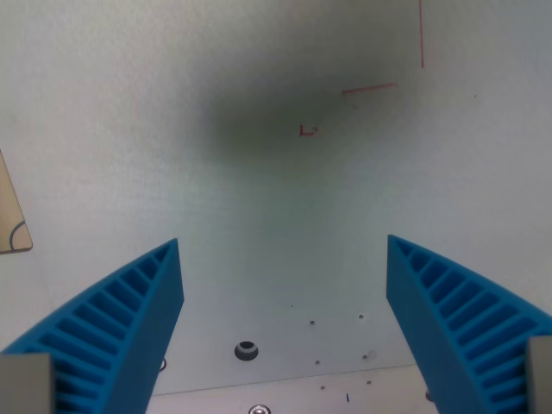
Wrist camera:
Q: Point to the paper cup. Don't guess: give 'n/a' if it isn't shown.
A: n/a
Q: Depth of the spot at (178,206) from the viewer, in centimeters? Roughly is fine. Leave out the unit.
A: 28
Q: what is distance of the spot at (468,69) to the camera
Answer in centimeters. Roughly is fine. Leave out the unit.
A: 25
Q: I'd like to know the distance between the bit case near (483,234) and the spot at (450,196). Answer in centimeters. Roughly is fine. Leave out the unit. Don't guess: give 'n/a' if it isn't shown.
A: n/a
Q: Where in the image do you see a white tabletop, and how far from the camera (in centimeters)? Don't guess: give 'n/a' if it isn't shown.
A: (259,198), 28 cm
